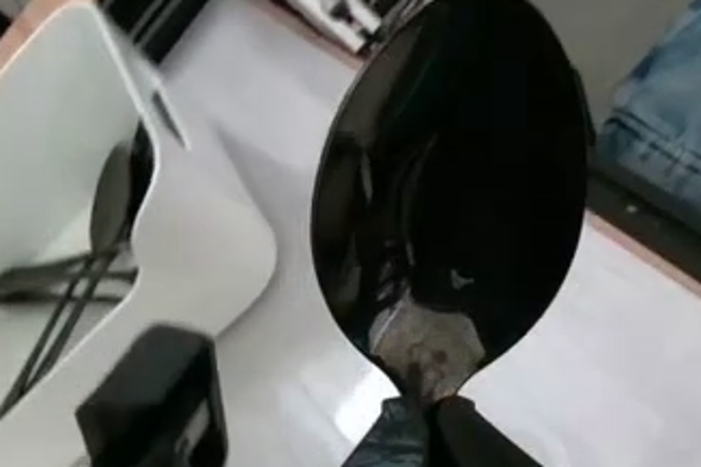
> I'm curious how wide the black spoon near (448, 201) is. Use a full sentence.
Width-wise, the black spoon near (448, 201) comes in at 4.8 cm.
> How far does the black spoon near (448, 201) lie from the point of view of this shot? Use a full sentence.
Measured from the camera, the black spoon near (448, 201) is 10.0 cm away.
